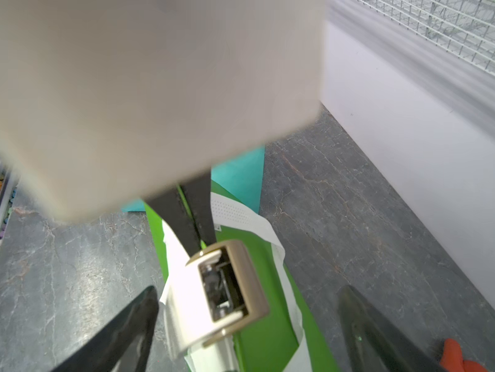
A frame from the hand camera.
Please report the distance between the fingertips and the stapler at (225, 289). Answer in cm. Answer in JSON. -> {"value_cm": 2.6}
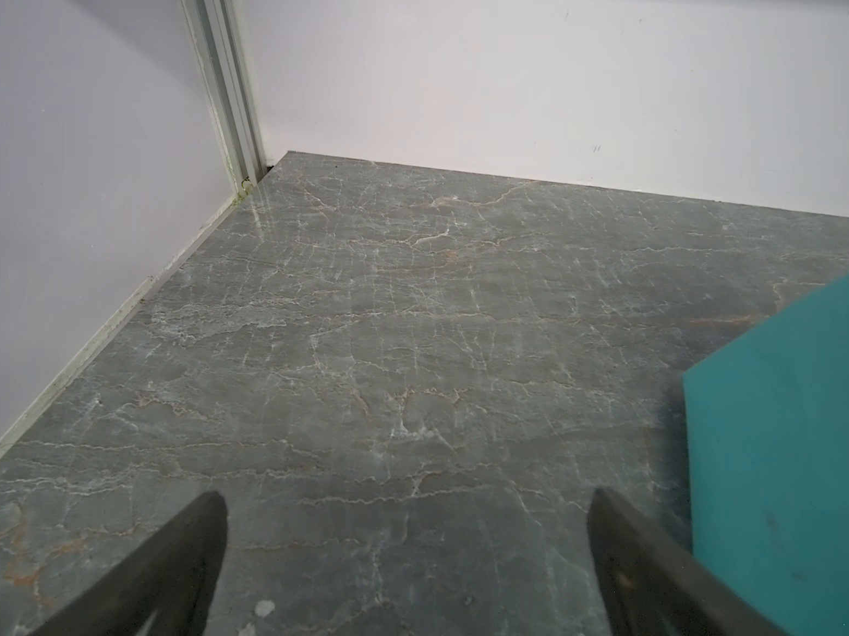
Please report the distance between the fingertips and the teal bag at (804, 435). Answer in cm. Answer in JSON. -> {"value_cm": 15.4}
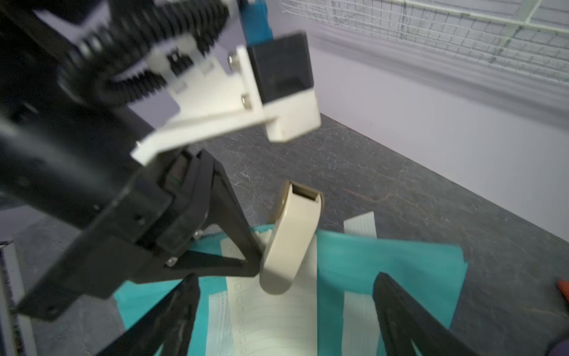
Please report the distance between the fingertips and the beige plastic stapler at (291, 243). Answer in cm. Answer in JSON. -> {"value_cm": 3.2}
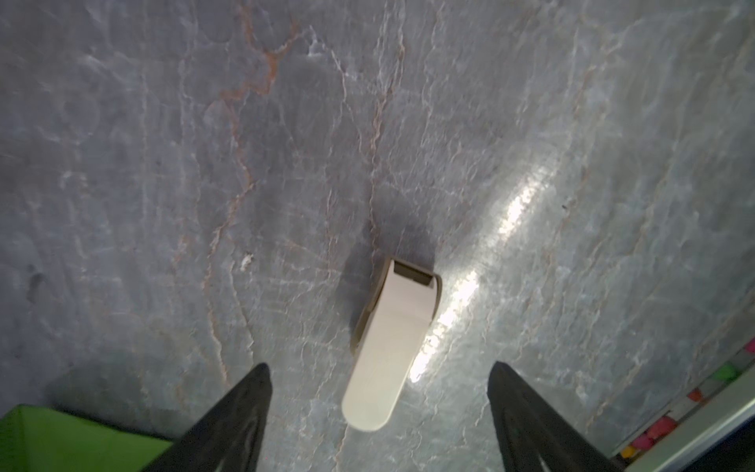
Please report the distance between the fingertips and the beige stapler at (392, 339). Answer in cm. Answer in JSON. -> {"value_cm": 1.5}
